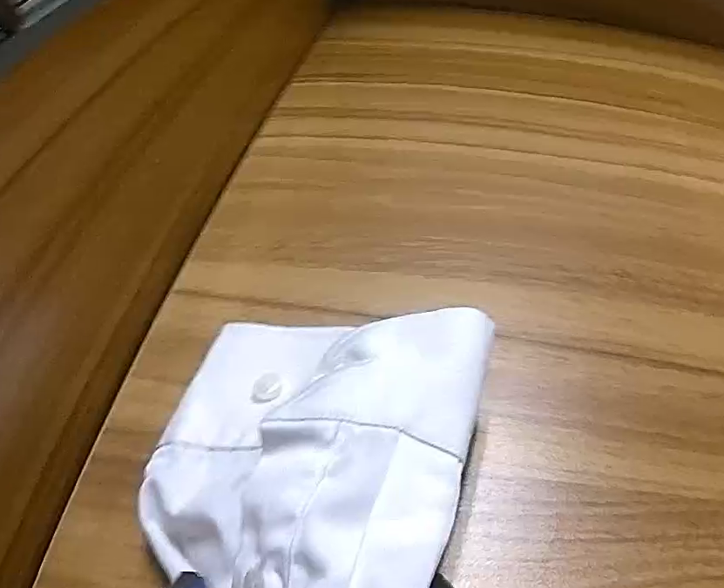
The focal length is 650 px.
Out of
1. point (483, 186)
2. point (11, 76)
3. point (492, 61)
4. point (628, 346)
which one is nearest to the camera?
point (11, 76)

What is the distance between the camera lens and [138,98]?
0.827 ft

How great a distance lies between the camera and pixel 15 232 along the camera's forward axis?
183 mm

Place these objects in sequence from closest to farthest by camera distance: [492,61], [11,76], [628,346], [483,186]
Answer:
1. [11,76]
2. [628,346]
3. [483,186]
4. [492,61]

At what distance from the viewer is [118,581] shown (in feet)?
0.617

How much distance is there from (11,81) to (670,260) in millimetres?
292

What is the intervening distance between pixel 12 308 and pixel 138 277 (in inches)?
3.24

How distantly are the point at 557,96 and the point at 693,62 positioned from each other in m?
0.176

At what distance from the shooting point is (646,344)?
26.0 cm

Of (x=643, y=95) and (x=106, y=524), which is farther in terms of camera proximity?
(x=643, y=95)

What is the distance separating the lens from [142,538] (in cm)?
20.0

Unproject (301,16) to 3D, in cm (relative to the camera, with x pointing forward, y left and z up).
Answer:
(45.9, 4.2, 21.1)

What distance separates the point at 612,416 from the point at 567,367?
1.10 inches

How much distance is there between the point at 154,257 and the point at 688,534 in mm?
243

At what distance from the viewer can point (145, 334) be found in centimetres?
27.4

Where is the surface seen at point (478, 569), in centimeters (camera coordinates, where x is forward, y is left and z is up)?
(18.9, -3.8, -8.5)

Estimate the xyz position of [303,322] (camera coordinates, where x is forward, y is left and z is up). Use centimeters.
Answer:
(27.0, 2.4, -1.2)

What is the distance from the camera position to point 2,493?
177 millimetres

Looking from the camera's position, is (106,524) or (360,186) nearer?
(106,524)

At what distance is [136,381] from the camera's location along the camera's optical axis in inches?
9.92

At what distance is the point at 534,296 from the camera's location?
0.279 metres

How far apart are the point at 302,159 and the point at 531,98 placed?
166 millimetres

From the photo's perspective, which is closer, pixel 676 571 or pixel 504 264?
pixel 676 571
